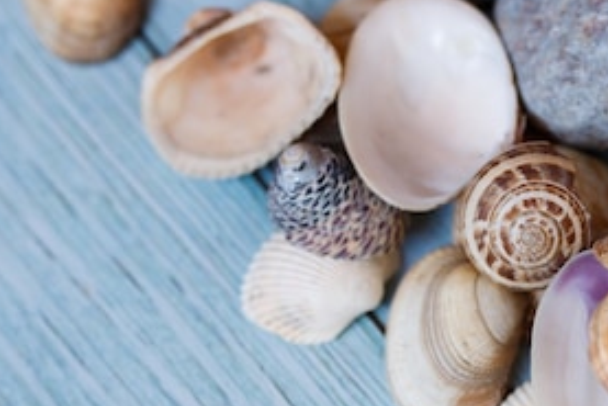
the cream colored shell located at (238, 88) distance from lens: 31.8 cm
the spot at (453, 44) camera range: 31.0 cm
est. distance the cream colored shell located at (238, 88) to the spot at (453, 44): 3.5 cm
